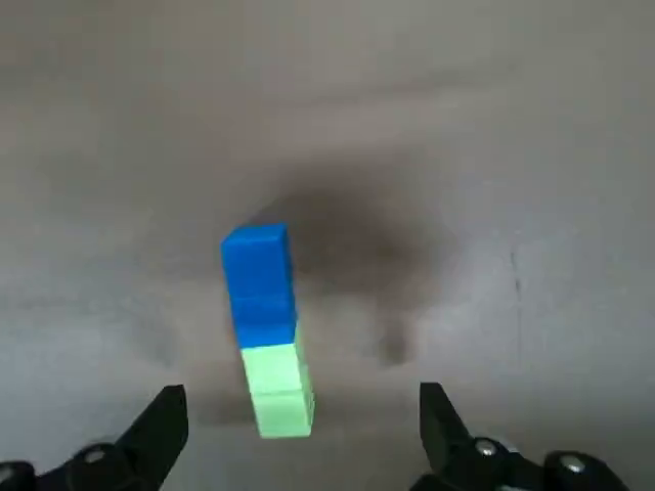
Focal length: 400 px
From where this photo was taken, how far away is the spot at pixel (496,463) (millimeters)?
89 mm or so.

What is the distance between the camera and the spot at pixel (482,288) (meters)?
0.15 m from the camera.

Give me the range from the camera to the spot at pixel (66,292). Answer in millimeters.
The camera is 155 mm from the spot at pixel (66,292).

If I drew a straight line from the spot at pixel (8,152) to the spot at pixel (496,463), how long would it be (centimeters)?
18 cm

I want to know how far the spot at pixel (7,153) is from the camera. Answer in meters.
The camera is 0.14 m from the spot at pixel (7,153).

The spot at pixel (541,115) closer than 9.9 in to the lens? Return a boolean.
true

